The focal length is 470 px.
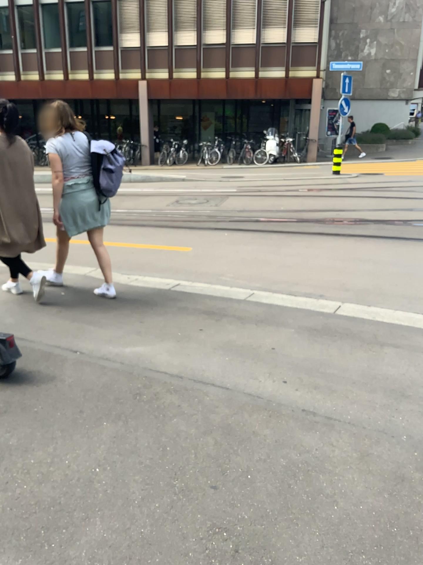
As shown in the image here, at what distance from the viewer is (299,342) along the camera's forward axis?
3.34 m

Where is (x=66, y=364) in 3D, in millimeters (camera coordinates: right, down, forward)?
(-922, 559, 3020)

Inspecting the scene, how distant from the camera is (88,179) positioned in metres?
4.06

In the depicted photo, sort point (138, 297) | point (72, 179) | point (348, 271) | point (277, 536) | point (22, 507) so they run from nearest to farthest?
1. point (277, 536)
2. point (22, 507)
3. point (72, 179)
4. point (138, 297)
5. point (348, 271)

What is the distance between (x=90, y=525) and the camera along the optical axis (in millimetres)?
1789

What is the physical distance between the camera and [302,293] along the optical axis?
4.36 m

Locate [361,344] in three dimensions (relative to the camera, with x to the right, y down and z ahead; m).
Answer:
(1.05, 0.47, 3.30)

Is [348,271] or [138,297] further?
[348,271]

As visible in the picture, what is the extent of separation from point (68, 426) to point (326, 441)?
4.17 ft

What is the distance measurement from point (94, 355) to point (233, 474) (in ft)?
4.70

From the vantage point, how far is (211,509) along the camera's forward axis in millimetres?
1864

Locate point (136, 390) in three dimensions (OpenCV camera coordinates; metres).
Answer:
(-0.42, 0.65, 2.71)

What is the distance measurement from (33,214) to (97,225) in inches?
20.9

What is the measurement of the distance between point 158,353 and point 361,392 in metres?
1.31

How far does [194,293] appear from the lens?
4.38 metres

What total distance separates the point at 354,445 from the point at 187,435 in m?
0.80

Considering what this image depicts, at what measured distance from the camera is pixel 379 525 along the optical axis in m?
1.78

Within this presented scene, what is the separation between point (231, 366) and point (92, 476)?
119cm

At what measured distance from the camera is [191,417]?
2.46 meters

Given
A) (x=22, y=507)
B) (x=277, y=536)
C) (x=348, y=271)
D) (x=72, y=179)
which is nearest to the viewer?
(x=277, y=536)

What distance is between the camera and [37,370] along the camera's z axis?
2.93 metres
